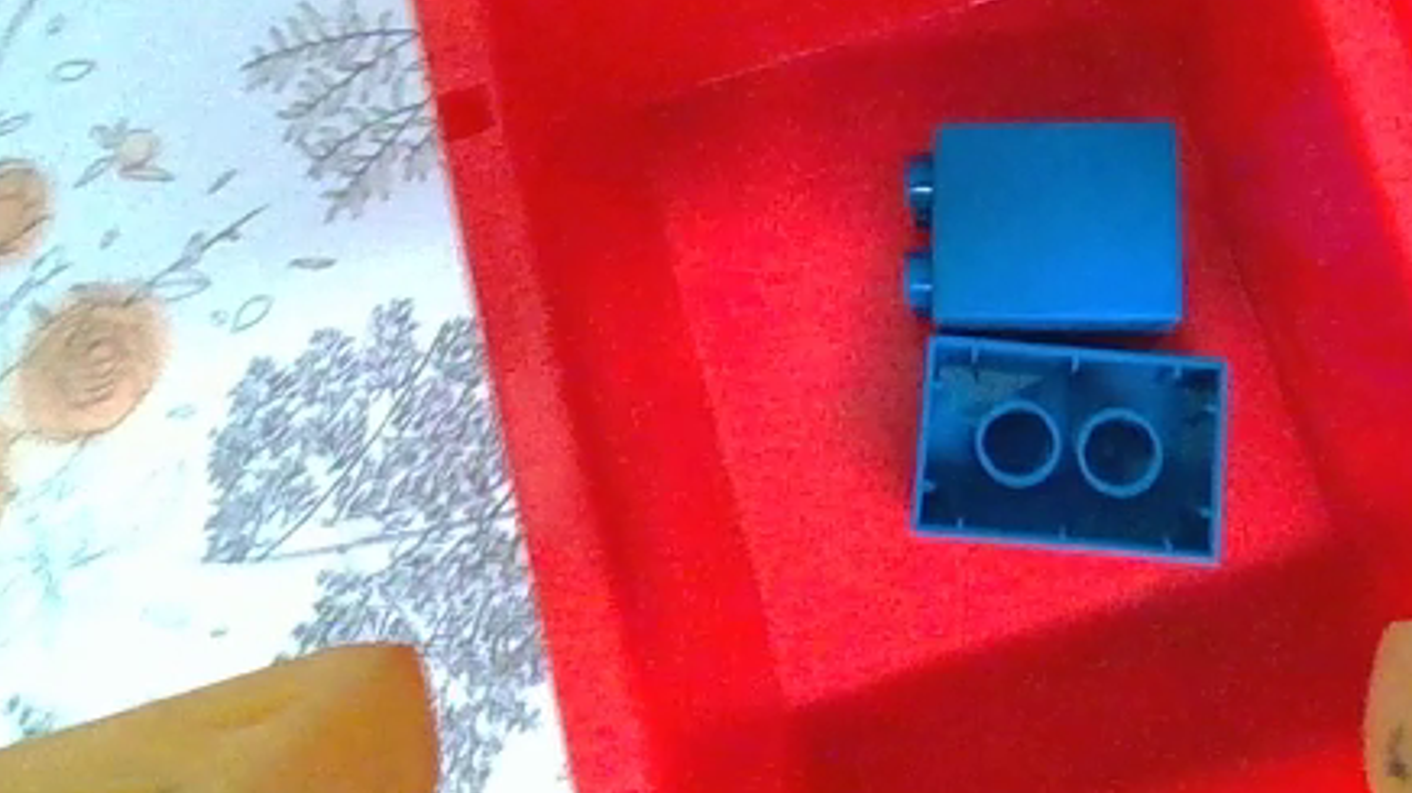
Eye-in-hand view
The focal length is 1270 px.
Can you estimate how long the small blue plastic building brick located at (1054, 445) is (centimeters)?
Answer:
About 4.9 cm
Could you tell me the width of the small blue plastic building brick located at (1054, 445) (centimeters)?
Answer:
About 3.1 cm
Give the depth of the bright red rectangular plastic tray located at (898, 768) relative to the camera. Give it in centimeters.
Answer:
About 21.2 cm
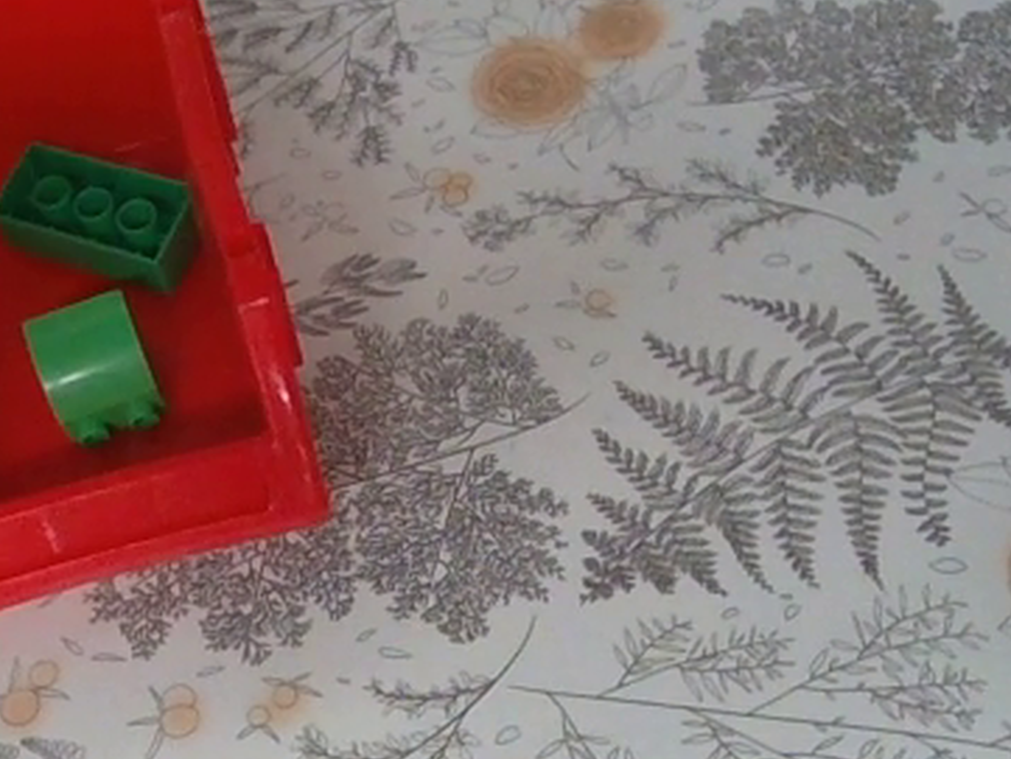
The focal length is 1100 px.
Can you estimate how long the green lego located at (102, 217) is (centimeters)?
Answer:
About 6.8 cm
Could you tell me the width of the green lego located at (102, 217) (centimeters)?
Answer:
About 3.6 cm
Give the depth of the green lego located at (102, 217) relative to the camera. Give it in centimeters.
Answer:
About 35.2 cm
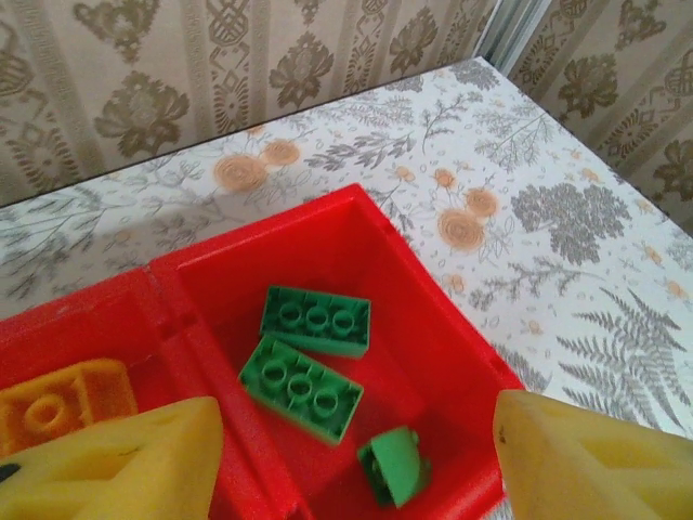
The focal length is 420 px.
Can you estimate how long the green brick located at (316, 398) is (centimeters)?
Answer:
About 6.3 cm
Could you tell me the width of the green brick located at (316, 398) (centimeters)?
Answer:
About 3.2 cm
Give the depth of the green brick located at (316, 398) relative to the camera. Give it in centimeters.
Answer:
About 22.6 cm
